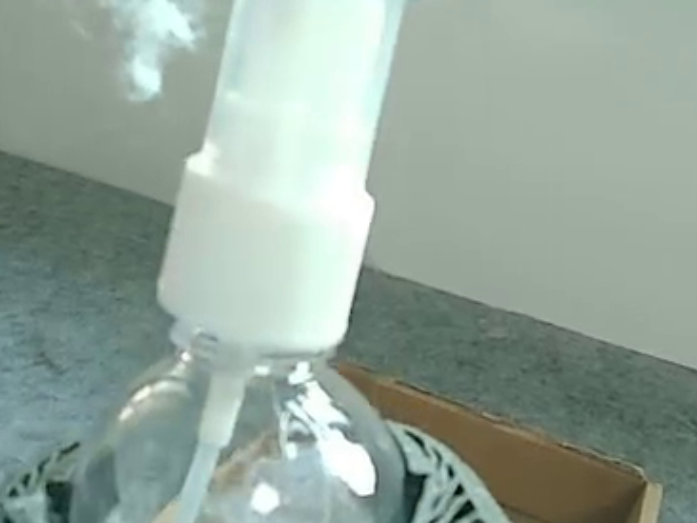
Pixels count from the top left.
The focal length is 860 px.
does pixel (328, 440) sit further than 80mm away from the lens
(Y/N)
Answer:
Y
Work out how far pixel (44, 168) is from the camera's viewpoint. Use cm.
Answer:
Estimated at 62.5cm.
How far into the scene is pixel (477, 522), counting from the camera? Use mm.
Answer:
It's roughly 98mm from the lens.
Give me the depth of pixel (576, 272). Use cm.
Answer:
Roughly 50.2cm.
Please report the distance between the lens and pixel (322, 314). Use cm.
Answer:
It's about 10.2cm away.
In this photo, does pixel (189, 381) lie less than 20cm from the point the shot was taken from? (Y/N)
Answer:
Y
